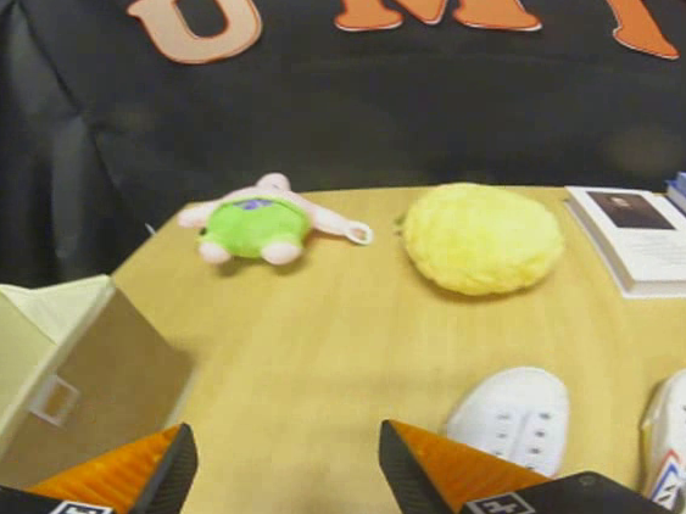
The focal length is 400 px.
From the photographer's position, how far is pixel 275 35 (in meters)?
0.548

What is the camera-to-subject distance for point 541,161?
0.592 m

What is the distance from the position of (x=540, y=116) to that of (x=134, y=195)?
879 millimetres

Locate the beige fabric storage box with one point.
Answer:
(33,381)

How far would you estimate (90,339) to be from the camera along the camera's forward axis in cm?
24.2

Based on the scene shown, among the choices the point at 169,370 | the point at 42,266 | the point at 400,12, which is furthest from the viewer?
the point at 42,266

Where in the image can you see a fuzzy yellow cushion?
(480, 236)

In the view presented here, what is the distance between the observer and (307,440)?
26.7 centimetres

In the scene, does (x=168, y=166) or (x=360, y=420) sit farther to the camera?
(x=168, y=166)

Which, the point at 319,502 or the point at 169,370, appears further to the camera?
the point at 169,370

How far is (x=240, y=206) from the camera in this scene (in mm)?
484

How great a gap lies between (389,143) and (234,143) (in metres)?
0.290

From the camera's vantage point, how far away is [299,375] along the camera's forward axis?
0.324 meters

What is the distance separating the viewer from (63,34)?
0.556 metres

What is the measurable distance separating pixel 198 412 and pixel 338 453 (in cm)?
13.8

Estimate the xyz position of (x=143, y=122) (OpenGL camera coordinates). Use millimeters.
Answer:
(-398, 333, -711)

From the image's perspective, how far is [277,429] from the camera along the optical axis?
0.920ft

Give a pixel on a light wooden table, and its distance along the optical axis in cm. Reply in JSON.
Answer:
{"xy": [319, 375], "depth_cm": 31.9}

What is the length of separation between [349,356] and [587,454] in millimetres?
219

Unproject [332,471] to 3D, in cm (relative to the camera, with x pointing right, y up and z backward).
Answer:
(-0.3, -17.0, -24.0)
